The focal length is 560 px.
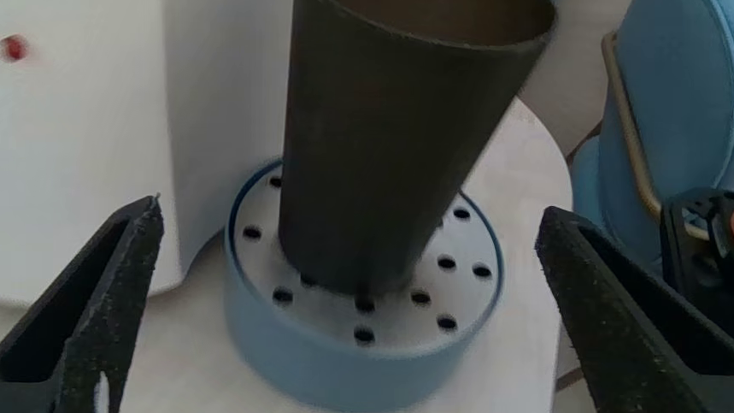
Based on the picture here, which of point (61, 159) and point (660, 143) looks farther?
point (660, 143)

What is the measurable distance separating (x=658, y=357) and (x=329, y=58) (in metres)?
0.12

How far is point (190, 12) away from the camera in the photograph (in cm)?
18.2

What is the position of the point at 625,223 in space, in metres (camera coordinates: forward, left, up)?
(0.787, -0.344, -0.024)

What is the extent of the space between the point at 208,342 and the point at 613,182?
0.71 m

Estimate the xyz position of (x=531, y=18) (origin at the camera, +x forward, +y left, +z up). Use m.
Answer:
(0.188, -0.052, 0.060)

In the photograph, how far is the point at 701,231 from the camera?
460 millimetres

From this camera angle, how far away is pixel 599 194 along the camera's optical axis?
86.5 cm

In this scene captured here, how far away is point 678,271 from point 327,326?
0.32 metres

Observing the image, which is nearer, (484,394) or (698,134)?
(484,394)

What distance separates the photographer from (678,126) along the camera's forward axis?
0.69 meters

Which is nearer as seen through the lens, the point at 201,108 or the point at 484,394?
the point at 201,108

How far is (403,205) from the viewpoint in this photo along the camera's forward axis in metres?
0.20

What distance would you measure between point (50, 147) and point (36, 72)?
2.9cm

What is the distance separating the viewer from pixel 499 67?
0.525 feet

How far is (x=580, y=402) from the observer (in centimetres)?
107.8

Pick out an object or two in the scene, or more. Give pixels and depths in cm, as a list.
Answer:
- cup [393,111]: 16.9 cm
- perforated drip tray [363,351]: 22.0 cm

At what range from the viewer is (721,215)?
18.11 inches
